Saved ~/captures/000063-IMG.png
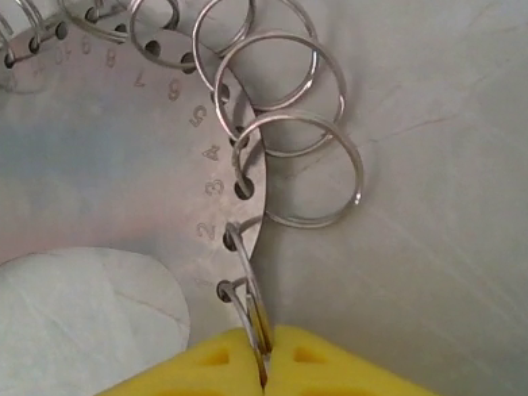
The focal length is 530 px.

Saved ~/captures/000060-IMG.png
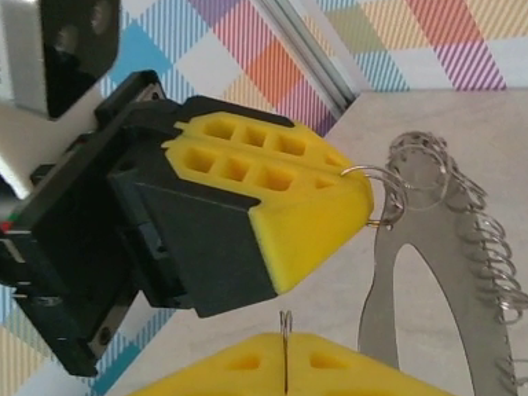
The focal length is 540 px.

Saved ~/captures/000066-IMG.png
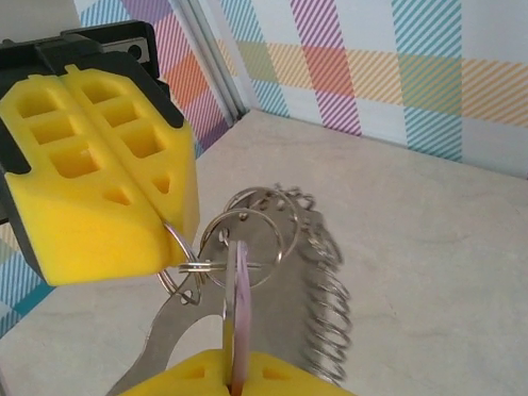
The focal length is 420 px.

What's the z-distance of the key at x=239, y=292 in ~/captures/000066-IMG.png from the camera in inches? 3.1
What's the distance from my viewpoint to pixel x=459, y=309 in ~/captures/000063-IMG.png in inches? 3.4
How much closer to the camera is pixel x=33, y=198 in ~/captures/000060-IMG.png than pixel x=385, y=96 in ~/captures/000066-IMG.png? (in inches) 20.2
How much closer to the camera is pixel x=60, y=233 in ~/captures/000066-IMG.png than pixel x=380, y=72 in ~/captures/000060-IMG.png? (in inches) 30.3
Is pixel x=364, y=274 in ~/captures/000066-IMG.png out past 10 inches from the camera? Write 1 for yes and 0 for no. 1
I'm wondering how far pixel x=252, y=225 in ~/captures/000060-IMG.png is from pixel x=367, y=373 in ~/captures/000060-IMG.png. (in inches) 3.2
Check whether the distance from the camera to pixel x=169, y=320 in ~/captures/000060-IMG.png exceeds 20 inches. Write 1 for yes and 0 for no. 1
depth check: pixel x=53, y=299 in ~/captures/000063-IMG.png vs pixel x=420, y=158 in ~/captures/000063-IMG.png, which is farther pixel x=53, y=299 in ~/captures/000063-IMG.png
